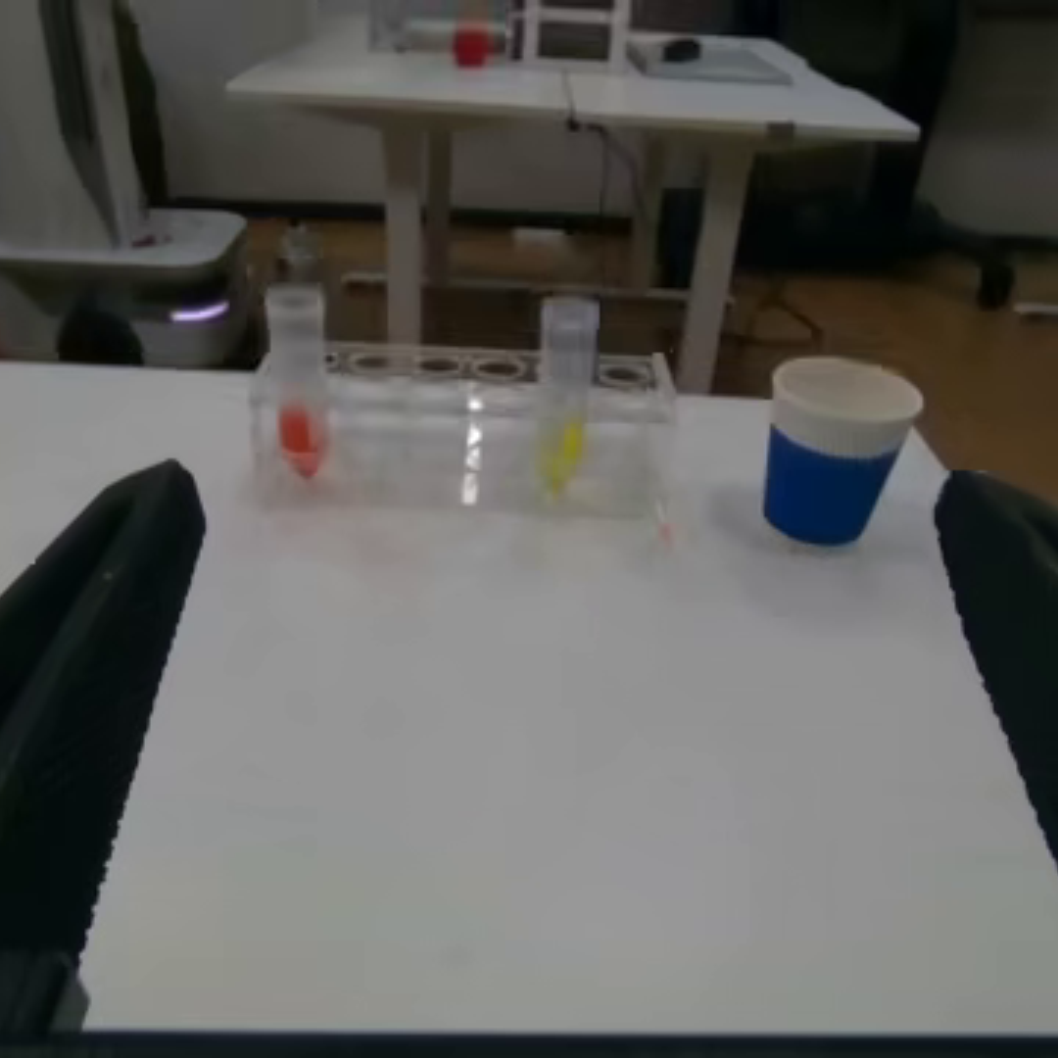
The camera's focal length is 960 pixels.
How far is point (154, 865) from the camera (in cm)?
36.0
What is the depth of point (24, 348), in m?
2.244
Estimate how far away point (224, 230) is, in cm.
233.1
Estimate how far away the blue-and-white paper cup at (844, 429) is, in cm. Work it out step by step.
Actual size ≈ 10.5 cm
Opposite edges: (835, 546), (850, 361)
Size in pixels = √((850 - 835)² + (546 - 361)²) = 186 px
Depth = focal length · actual size / size in pixels = 960 · 10.5 / 186 = 54.2 cm
